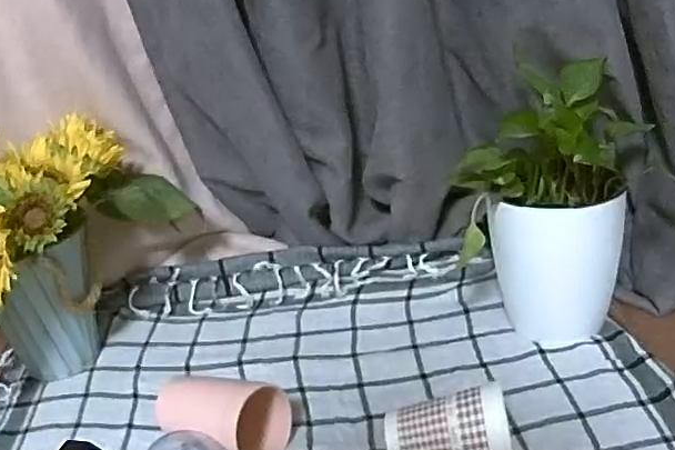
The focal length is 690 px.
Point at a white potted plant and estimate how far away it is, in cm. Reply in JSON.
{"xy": [557, 257], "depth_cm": 62.8}
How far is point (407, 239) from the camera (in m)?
0.824
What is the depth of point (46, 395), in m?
0.674
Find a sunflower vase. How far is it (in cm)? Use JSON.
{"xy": [47, 307], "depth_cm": 66.0}
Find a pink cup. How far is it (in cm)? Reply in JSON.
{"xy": [227, 418], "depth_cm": 52.9}
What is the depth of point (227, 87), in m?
0.725
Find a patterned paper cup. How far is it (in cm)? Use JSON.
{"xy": [449, 429], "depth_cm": 50.2}
